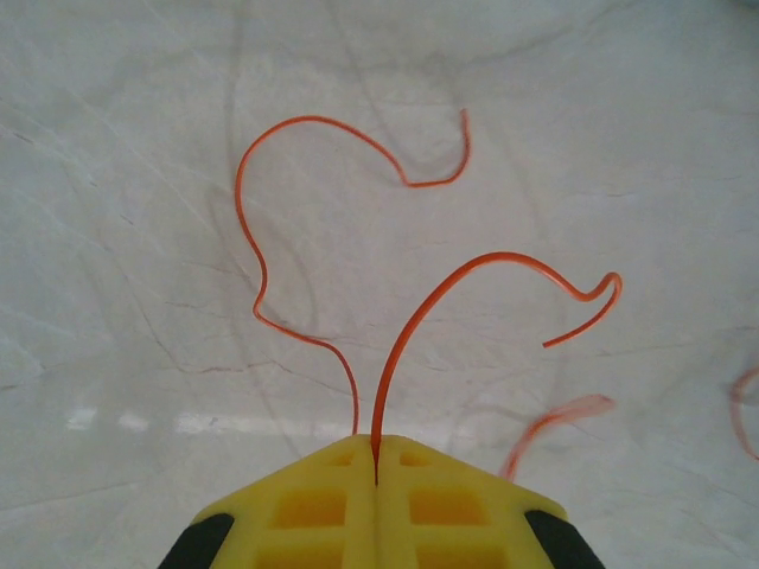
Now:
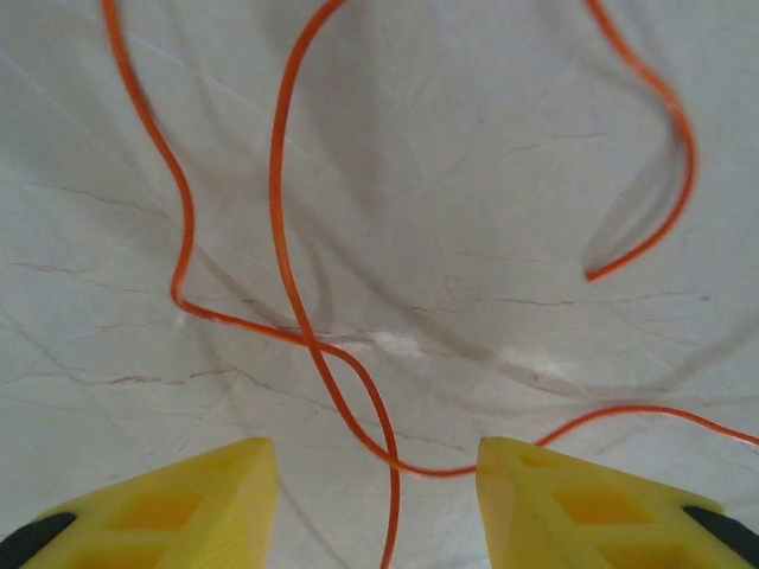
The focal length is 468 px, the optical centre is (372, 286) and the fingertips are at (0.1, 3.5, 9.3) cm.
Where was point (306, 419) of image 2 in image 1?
[308, 390]
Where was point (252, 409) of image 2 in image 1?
[279, 385]
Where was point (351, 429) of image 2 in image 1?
[334, 396]
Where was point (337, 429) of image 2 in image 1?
[324, 395]
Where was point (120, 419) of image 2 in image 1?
[202, 395]
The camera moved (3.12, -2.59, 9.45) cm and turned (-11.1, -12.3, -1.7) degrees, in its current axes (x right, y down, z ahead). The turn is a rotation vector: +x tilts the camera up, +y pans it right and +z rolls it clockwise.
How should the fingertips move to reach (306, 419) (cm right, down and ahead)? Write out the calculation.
Match in image 1: (308, 390)
Lens distortion: small
Corrected for the turn = (308, 390) rotated by (11.1, 12.3, 1.7) degrees = (408, 297)
Shift in y = 297 - 419 = -122 px
Pixels from centre = 297 - 286 = 11 px
Depth = (focal length * move down - pixels from centre * move ahead) / shift = (468 * (-2.59) - 11 * 9.45) / (-122) = (-1212.12 - 103.95) / (-122) = -1316.07 / (-122) = 10.8 cm
Right of the camera = (x - centre x) * depth / focal length = (306 - 372) * 10.8 / 468 = -1.5 cm
Down from the camera = (y - centre y) * depth / focal length = (419 - 286) * 10.8 / 468 = 3.1 cm
From the fingertips = (right, down, depth) - fingertips = (-1.5, 3.1, 10.8) - (0.1, 3.5, 9.3) = (-1.6, -0.4, 1.5) cm
Would the fingertips close on that exact spot? maybe
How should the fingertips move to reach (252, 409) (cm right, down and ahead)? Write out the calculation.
Match in image 1: (279, 385)
Lens distortion: small
Corrected for the turn = (279, 385) rotated by (11.1, 12.3, 1.7) degrees = (380, 290)
Shift in x = 380 - 252 = 128 px
Pixels from centre = 380 - 372 = 8 px
Depth = (focal length * move right - pixels from centre * move ahead) / shift = (468 * 3.12 - 8 * 9.45) / 128 = (1460.16 - 75.6) / 128 = 1384.56 / 128 = 10.8 cm
Right of the camera = (x - centre x) * depth / focal length = (252 - 372) * 10.8 / 468 = -2.8 cm
Down from the camera = (y - centre y) * depth / focal length = (409 - 286) * 10.8 / 468 = 2.8 cm
From the fingertips = (right, down, depth) - fingertips = (-2.8, 2.8, 10.8) - (0.1, 3.5, 9.3) = (-2.9, -0.7, 1.5) cm
Would the fingertips close on that exact spot? no
